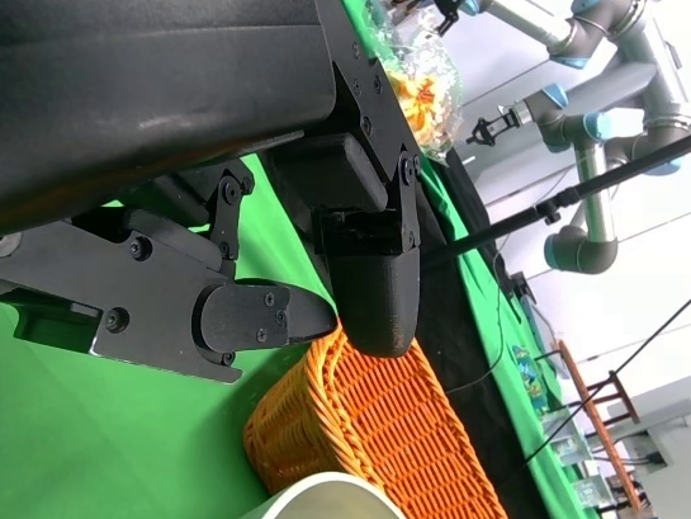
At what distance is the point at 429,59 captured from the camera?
0.809 metres

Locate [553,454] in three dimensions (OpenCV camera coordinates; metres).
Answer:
(0.371, 0.349, 0.879)

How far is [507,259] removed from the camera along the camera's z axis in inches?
66.56

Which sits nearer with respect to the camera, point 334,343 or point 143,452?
point 143,452

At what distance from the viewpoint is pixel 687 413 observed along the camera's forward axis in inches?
50.12

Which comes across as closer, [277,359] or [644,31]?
[277,359]

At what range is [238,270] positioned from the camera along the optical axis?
1.293ft

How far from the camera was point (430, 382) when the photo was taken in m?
0.441

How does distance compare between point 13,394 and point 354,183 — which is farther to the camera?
point 13,394

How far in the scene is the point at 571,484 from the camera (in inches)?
35.95

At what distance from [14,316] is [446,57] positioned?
0.767 metres

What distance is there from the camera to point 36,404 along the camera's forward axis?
21.4 centimetres

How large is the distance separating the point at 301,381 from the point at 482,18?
5.026 feet

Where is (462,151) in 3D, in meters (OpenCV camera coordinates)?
(0.330, -0.305, 1.399)

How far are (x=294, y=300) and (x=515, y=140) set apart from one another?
1.374m

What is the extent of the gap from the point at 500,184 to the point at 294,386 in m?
1.461

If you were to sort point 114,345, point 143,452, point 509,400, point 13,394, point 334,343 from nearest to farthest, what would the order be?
1. point 114,345
2. point 13,394
3. point 143,452
4. point 334,343
5. point 509,400

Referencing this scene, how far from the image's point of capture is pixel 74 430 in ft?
0.736

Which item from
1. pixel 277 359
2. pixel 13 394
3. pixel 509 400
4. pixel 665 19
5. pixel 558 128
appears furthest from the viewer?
pixel 665 19

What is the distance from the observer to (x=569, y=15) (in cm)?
133.8

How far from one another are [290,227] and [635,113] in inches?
51.26

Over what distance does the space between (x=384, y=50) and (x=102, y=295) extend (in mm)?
787

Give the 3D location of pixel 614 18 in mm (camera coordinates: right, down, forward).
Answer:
(707, -634, 1277)
